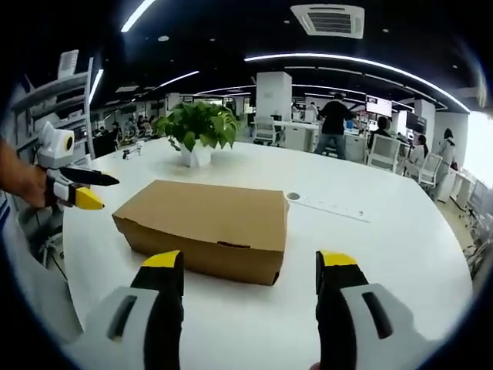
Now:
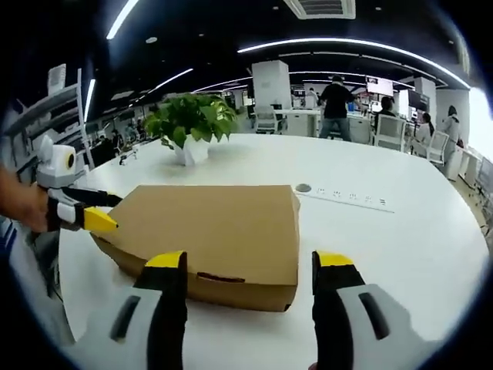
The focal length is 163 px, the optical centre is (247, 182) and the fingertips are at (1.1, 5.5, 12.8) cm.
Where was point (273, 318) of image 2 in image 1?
[263, 290]
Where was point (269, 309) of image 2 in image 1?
[260, 281]
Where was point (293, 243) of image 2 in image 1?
[281, 235]
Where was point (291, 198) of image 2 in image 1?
[282, 200]
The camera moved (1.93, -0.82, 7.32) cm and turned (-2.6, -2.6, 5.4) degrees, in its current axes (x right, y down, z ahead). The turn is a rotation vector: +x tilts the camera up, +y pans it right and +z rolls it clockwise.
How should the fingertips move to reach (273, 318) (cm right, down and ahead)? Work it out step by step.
In image 1: (263, 290)
Lens distortion: too large to triangulate
Estimated depth ≈ 13.8 cm
Right of the camera ≈ 3.1 cm
Down from the camera ≈ 15.9 cm
Offset = (right, down, depth) − fingertips = (3.1, 15.9, 13.8) − (1.1, 5.5, 12.8) = (2.0, 10.4, 1.0) cm
Between the fingers? no
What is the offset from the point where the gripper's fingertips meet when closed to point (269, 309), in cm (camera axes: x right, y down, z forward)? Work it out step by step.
In image 1: (260, 281)
Lens distortion: too large to triangulate
Estimated depth ≈ 14.0 cm
Right of the camera ≈ 2.6 cm
Down from the camera ≈ 14.3 cm
Offset = (right, down, depth) − fingertips = (2.6, 14.3, 14.0) − (1.1, 5.5, 12.8) = (1.5, 8.8, 1.2) cm
Between the fingers? no
